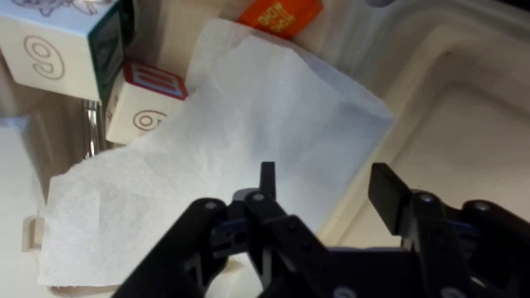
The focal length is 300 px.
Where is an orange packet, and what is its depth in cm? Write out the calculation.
Pixel: (281, 18)
Endpoints: (237, 20), (313, 20)
Span in the image = 313 - 237 = 76 px
True span: about 3.7 cm
Depth = focal length * true span / span in the image = 300 * 3.7 / 76 = 14.6 cm
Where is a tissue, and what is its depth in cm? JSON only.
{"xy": [249, 107], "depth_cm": 15.8}
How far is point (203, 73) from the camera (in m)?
0.15
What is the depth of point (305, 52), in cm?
15.5
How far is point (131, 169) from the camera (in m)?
0.15
